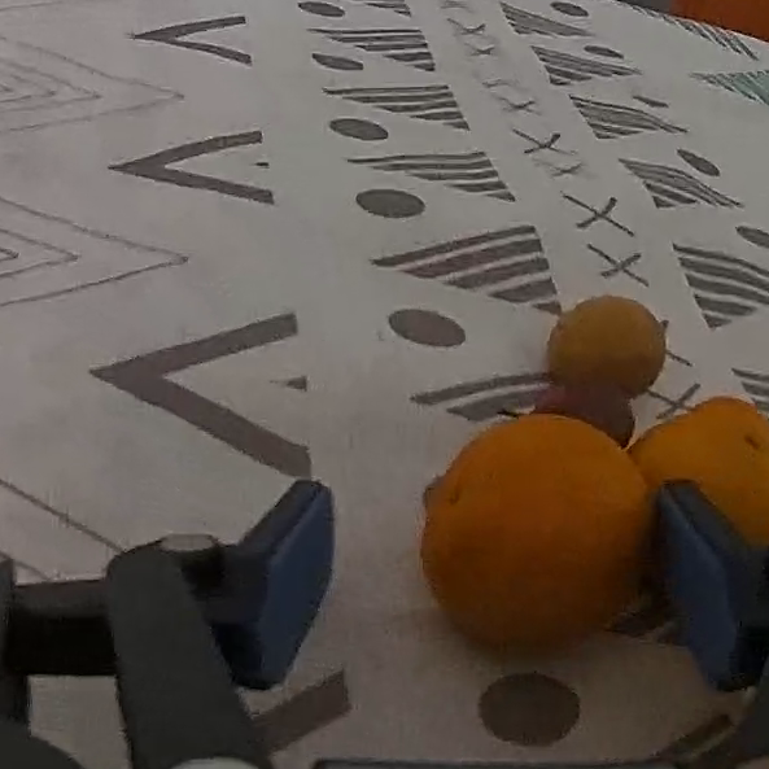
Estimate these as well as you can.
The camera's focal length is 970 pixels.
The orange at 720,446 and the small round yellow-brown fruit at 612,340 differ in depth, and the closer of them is the orange.
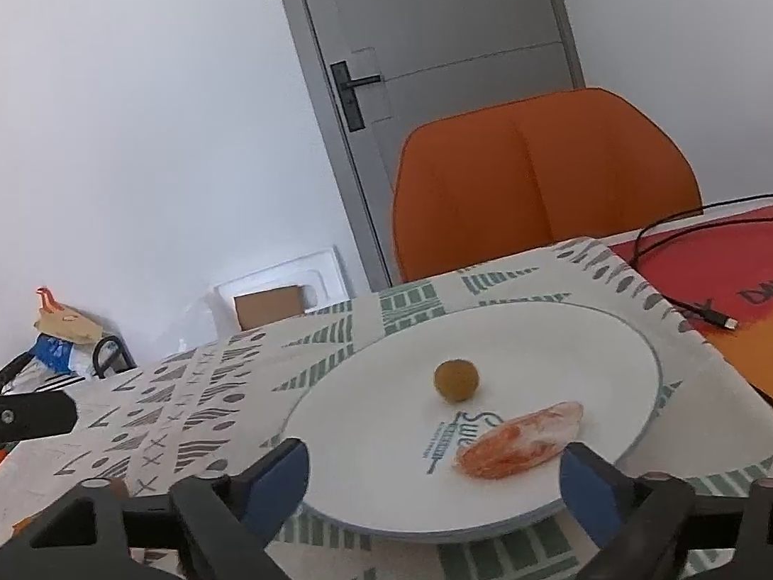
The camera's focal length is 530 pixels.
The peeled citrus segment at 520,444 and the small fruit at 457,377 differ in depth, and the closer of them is the peeled citrus segment.
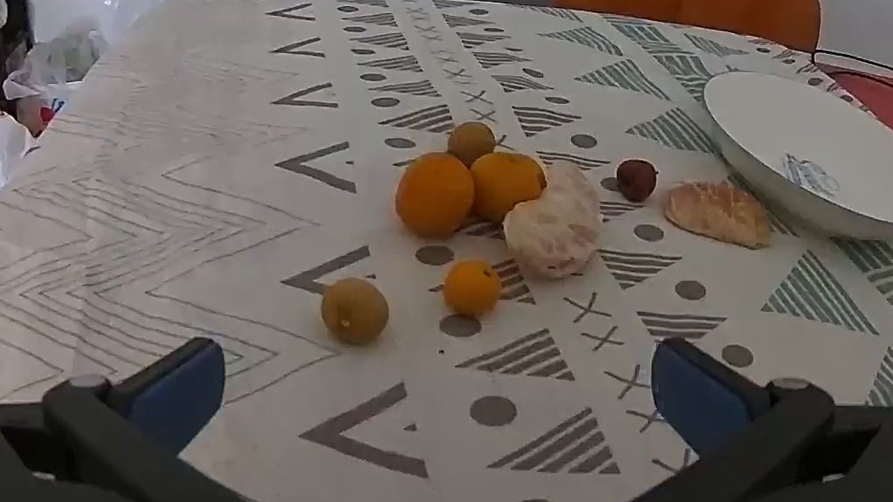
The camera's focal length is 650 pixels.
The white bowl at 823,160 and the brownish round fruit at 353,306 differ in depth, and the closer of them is the brownish round fruit.
